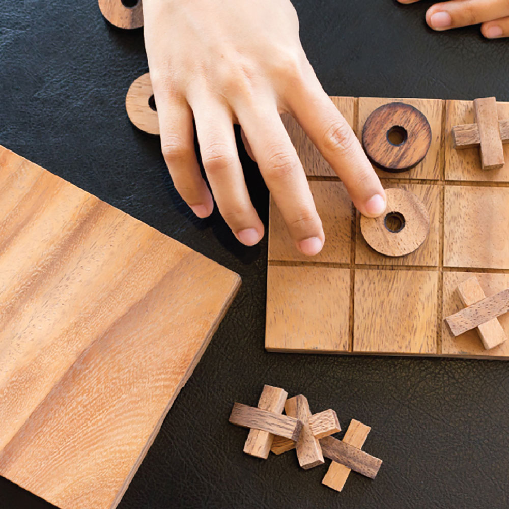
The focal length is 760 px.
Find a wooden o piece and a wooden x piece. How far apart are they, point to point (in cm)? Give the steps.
Wooden o piece: at (396, 137), depth ~ 41.9 cm
Wooden x piece: at (261, 436), depth ~ 40.5 cm
Difference across the image ~ 17.7 cm
Depth difference = 41.9 - 40.5 = 1.4 cm
Straight-line distance = sqrt(difference across the image**2 + depth difference**2) = sqrt(17.7**2 + 1.4**2) = 17.8 cm
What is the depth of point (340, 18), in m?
0.447
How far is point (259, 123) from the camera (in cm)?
37.3
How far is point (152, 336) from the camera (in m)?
0.361
